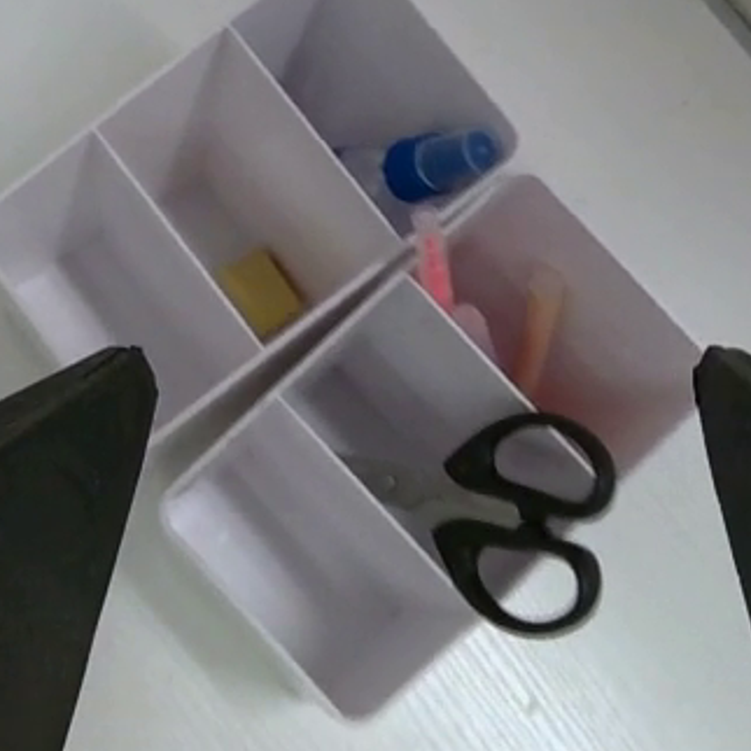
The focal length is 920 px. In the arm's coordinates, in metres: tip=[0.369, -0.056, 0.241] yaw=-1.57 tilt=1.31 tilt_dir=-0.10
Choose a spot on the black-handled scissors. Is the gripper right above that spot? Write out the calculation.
Black-handled scissors: pixel (525, 521)
Spot straight below the gripper: (244, 530)
Error right in the picture ~ 0.070 m
Error up in the picture ~ -0.007 m
Picture right, in the arm's axes = (cos(yaw), sin(yaw)) = (cos(-1.57), sin(-1.57)) = (0.001, -1.000)
Picture up, in the arm's axes = (-sin(yaw), cos(yaw)) = (1.000, 0.001)
Move = error right * picture right + error up * picture up = 0.070 * (0.001, -1.000) + (-0.007) * (1.000, 0.001) = (-0.007, -0.070) m
Target = tip + move = (0.369, -0.056) + (-0.007, -0.070) = (0.362, -0.126) m
Distance to move = sqrt((-0.007)**2 + (-0.070)**2) = 0.070 m
Lined up (within 0.02 m)? 0.070 >= 0.02, so no
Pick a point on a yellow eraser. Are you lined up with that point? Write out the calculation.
Yellow eraser: pixel (262, 285)
Spot straight below the gripper: (244, 530)
Error right in the picture ~ -0.002 m
Error up in the picture ~ 0.098 m
Picture right, in the arm's axes = (cos(yaw), sin(yaw)) = (cos(-1.57), sin(-1.57)) = (0.001, -1.000)
Picture up, in the arm's axes = (-sin(yaw), cos(yaw)) = (1.000, 0.001)
Move = error right * picture right + error up * picture up = -0.002 * (0.001, -1.000) + 0.098 * (1.000, 0.001) = (0.098, 0.002) m
Target = tip + move = (0.369, -0.056) + (0.098, 0.002) = (0.467, -0.054) m
Distance to move = sqrt(0.098**2 + 0.002**2) = 0.098 m
Lined up (within 0.02 m)? 0.098 >= 0.02, so no
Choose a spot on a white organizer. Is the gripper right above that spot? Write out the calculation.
White organizer: pixel (348, 40)
Spot straight below the gripper: (244, 530)
Error right in the picture ~ 0.011 m
Error up in the picture ~ 0.159 m
Picture right, in the arm's axes = (cos(yaw), sin(yaw)) = (cos(-1.57), sin(-1.57)) = (0.001, -1.000)
Picture up, in the arm's axes = (-sin(yaw), cos(yaw)) = (1.000, 0.001)
Move = error right * picture right + error up * picture up = 0.011 * (0.001, -1.000) + 0.159 * (1.000, 0.001) = (0.159, -0.011) m
Target = tip + move = (0.369, -0.056) + (0.159, -0.011) = (0.528, -0.067) m
Distance to move = sqrt(0.159**2 + (-0.011)**2) = 0.159 m
Lined up (within 0.02 m)? 0.159 >= 0.02, so no
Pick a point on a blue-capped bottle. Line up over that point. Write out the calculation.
Blue-capped bottle: pixel (441, 166)
Spot straight below the gripper: (244, 530)
Error right in the picture ~ 0.040 m
Error up in the picture ~ 0.103 m
Picture right, in the arm's axes = (cos(yaw), sin(yaw)) = (cos(-1.57), sin(-1.57)) = (0.001, -1.000)
Picture up, in the arm's axes = (-sin(yaw), cos(yaw)) = (1.000, 0.001)
Move = error right * picture right + error up * picture up = 0.040 * (0.001, -1.000) + 0.103 * (1.000, 0.001) = (0.103, -0.040) m
Target = tip + move = (0.369, -0.056) + (0.103, -0.040) = (0.472, -0.096) m
Distance to move = sqrt(0.103**2 + (-0.040)**2) = 0.110 m
Lined up to begin with (within 0.02 m)? 0.110 >= 0.02, so no
